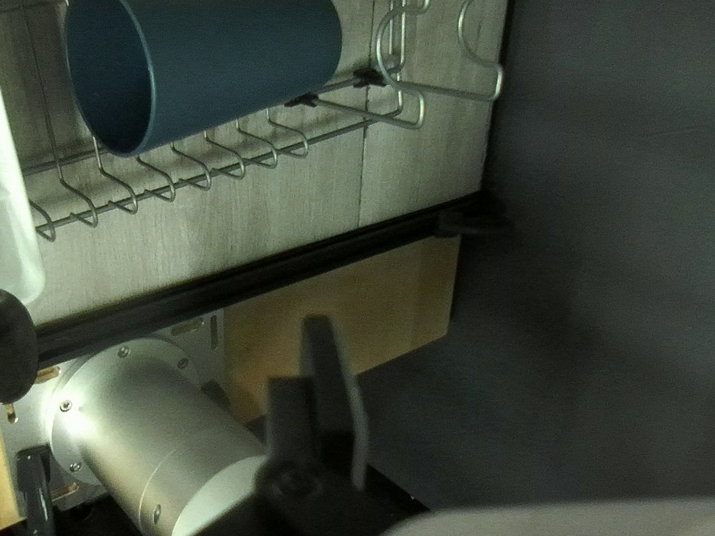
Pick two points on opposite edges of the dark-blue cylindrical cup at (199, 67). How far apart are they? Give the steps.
Actual span ≈ 15.7 cm
Edges: (68, 67), (335, 67)
Span in pixels = 335 - 68 = 267 px
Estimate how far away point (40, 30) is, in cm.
41.2
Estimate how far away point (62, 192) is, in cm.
46.2
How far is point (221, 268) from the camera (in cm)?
56.3
